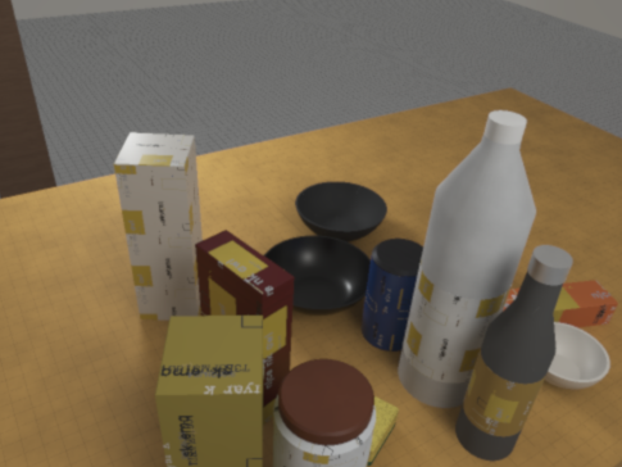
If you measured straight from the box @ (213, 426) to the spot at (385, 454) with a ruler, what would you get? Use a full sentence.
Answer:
Taking depth into account, the box @ (213, 426) and the spot at (385, 454) are 23.7 cm apart.
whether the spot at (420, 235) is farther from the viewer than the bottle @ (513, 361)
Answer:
yes
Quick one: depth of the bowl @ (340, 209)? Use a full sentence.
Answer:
The bowl @ (340, 209) lies at roughly 89.6 cm from the camera.
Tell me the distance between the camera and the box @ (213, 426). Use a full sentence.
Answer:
The estimated depth of the box @ (213, 426) from the camera is 38.4 cm.
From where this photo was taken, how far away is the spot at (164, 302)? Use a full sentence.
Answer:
The spot at (164, 302) has a depth from the camera of 67.4 cm.
